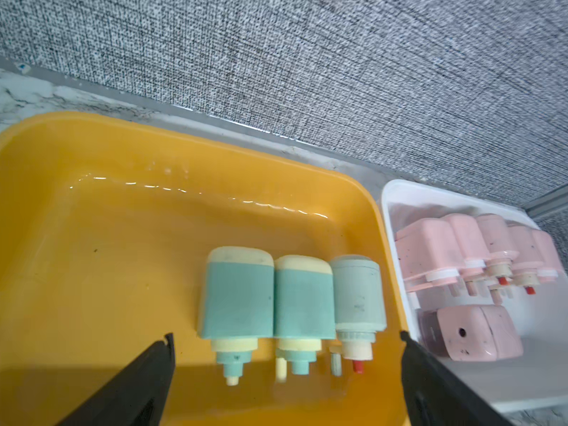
Determine whether the point at (346, 283) is positioned at a distance of less than 0.38 m from the camera. Return a boolean. Answer: true
Tell me the distance between the camera and the point at (389, 125). Give it in metres. Answer: 0.415
distance camera the point at (154, 382)
Give it in metres. Answer: 0.081
How far from the camera would you say the point at (236, 98) is in metres? Answer: 0.360
How far away does the point at (198, 375) sit from the point where this was shot in metres? Answer: 0.209
Guess how far the point at (549, 74) is from the lens. Give it in metres. Answer: 0.365
